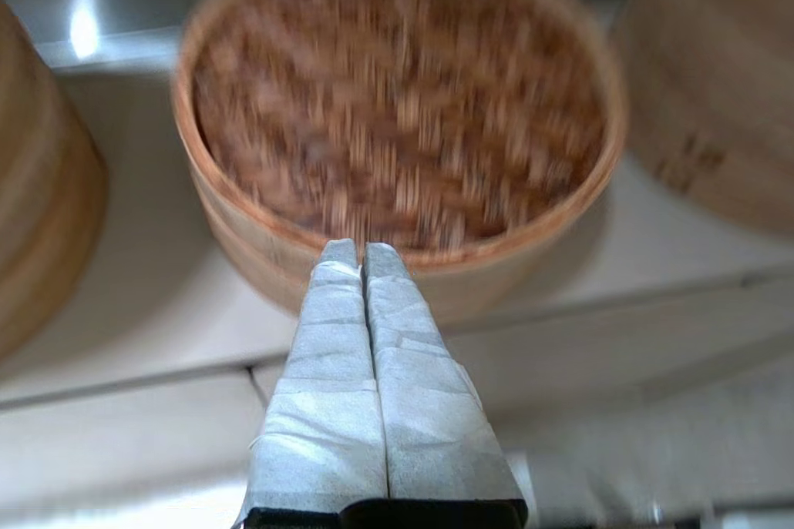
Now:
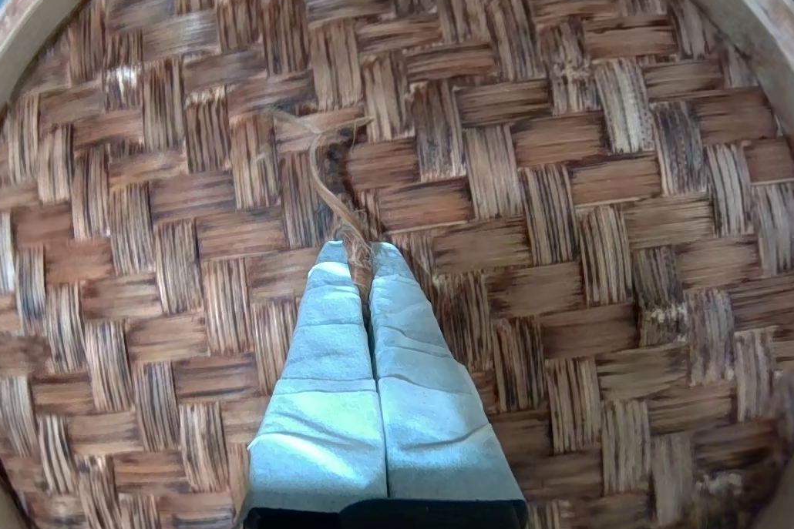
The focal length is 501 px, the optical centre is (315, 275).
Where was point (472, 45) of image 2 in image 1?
out of view
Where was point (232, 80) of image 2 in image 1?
out of view
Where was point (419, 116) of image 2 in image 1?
out of view
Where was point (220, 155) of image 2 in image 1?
out of view
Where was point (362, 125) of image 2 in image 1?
out of view
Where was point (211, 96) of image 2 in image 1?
out of view
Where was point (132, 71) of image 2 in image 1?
out of view
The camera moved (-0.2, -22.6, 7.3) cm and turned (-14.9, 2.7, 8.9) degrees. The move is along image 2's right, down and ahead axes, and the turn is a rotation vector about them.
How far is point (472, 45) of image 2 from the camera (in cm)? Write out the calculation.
Same point in image 1: out of view, so can't triangulate
Depth by eye ≈ 14.9 cm
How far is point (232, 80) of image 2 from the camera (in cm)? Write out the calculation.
Same point in image 1: out of view, so can't triangulate
Depth by eye ≈ 15.5 cm
